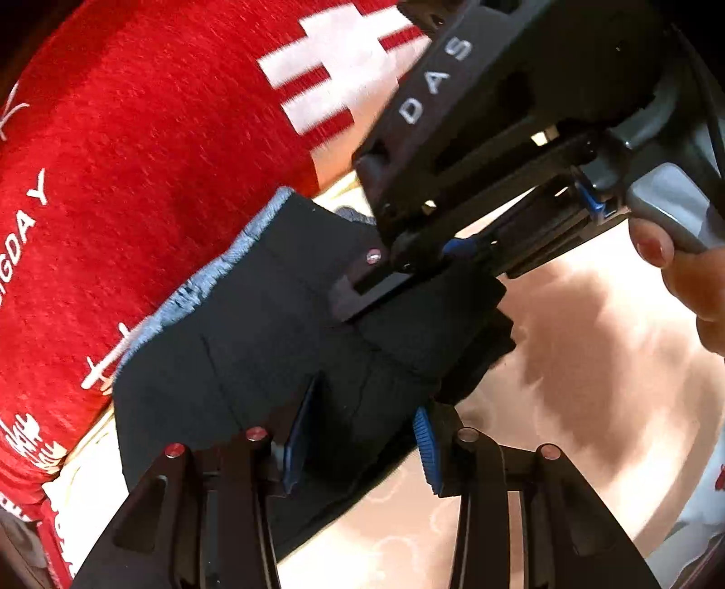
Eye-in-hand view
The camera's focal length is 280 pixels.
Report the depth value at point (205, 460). 67mm
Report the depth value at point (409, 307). 118mm
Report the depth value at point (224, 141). 173mm
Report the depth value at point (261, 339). 137mm
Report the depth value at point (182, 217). 188mm
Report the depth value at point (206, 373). 138mm
